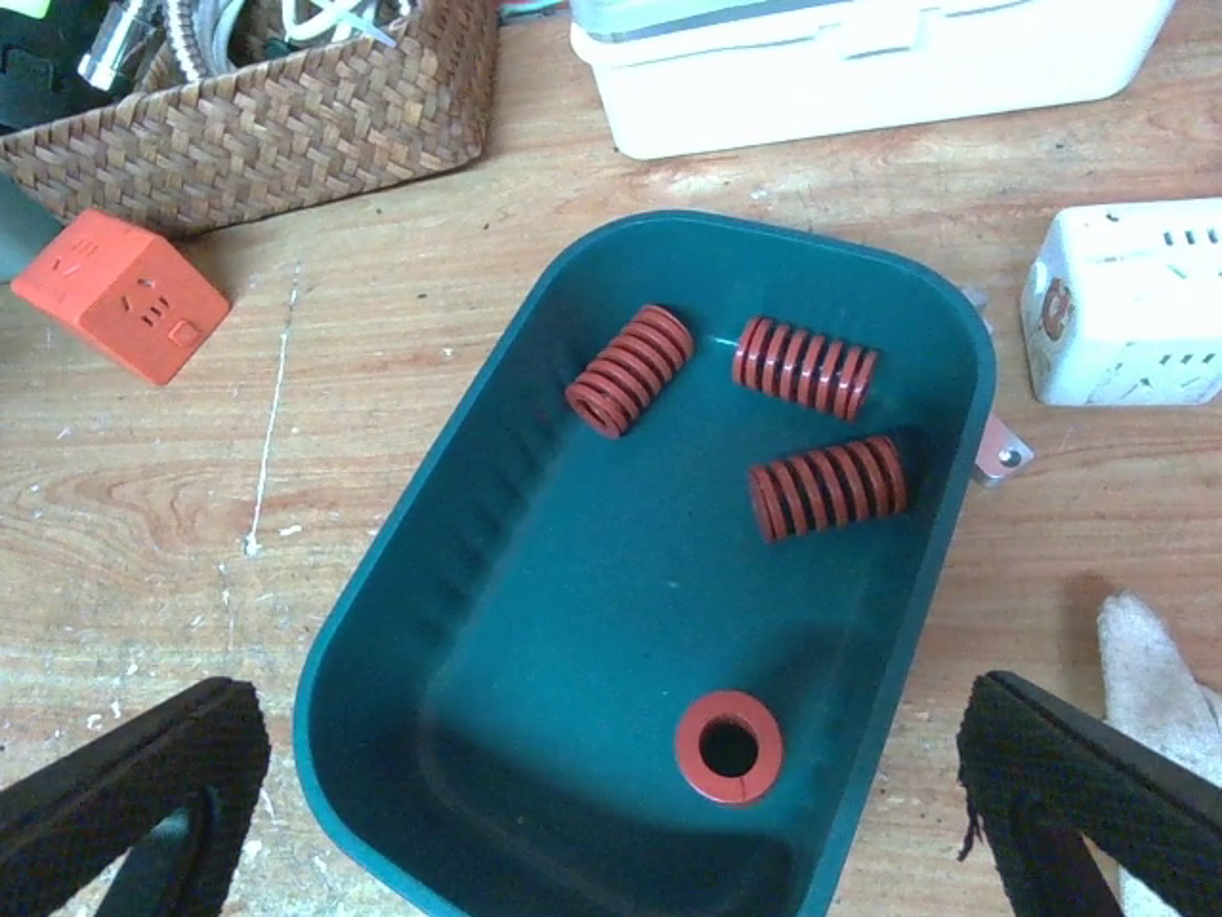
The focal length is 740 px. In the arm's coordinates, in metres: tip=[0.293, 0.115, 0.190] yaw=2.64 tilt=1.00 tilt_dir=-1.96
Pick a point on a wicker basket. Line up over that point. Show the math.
Wicker basket: at (333, 123)
Going straight down, the gripper lands at: (700, 797)
Gap right in the picture ≈ -0.167 m
Gap up in the picture ≈ 0.315 m
Picture right, in the arm's axes = (cos(yaw), sin(yaw)) = (cos(2.64), sin(2.64)) = (-0.877, 0.481)
Picture up, in the arm's axes = (-sin(yaw), cos(yaw)) = (-0.481, -0.877)
Move = gap right × picture right + gap up × picture up = -0.167 × (-0.877, 0.481) + 0.315 × (-0.481, -0.877) = (-0.005, -0.357) m
Goal = tip + move = (0.293, 0.115) + (-0.005, -0.357) = (0.288, -0.242) m
Length of the move = √((-0.005)² + (-0.357)²) = 0.357 m
Lined up to begin with (within 0.02 m)? 0.357 ≥ 0.02, so no
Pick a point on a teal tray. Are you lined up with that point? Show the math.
Teal tray: at (562, 583)
Going straight down, the gripper lands at: (700, 797)
Gap right in the picture ≈ -0.054 m
Gap up in the picture ≈ 0.081 m
Picture right, in the arm's axes = (cos(yaw), sin(yaw)) = (cos(2.64), sin(2.64)) = (-0.877, 0.481)
Picture up, in the arm's axes = (-sin(yaw), cos(yaw)) = (-0.481, -0.877)
Move = gap right × picture right + gap up × picture up = -0.054 × (-0.877, 0.481) + 0.081 × (-0.481, -0.877) = (0.008, -0.097) m
Goal = tip + move = (0.293, 0.115) + (0.008, -0.097) = (0.301, 0.018) m
Length of the move = √(0.008² + (-0.097)²) = 0.097 m
Lined up (within 0.02 m)? 0.097 ≥ 0.02, so no
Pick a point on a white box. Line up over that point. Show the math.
White box: at (854, 65)
Going straight down, the gripper lands at: (700, 797)
Gap right in the picture ≈ 0.089 m
Gap up in the picture ≈ 0.302 m
Picture right, in the arm's axes = (cos(yaw), sin(yaw)) = (cos(2.64), sin(2.64)) = (-0.877, 0.481)
Picture up, in the arm's axes = (-sin(yaw), cos(yaw)) = (-0.481, -0.877)
Move = gap right × picture right + gap up × picture up = 0.089 × (-0.877, 0.481) + 0.302 × (-0.481, -0.877) = (-0.223, -0.222) m
Goal = tip + move = (0.293, 0.115) + (-0.223, -0.222) = (0.070, -0.107) m
Length of the move = √((-0.223)² + (-0.222)²) = 0.315 m
Lined up to begin with (within 0.02 m)? 0.315 ≥ 0.02, so no
